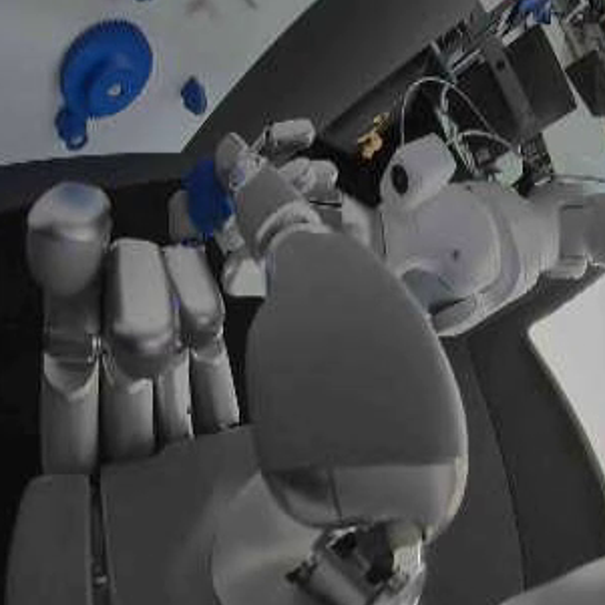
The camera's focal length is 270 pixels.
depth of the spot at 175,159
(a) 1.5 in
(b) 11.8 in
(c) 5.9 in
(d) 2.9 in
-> b
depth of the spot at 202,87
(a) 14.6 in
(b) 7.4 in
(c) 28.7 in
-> b
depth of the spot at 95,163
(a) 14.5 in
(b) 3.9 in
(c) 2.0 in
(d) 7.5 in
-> d
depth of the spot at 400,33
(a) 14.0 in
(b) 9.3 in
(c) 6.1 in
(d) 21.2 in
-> a
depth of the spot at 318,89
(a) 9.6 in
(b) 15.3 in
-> b
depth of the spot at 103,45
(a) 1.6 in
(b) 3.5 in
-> b
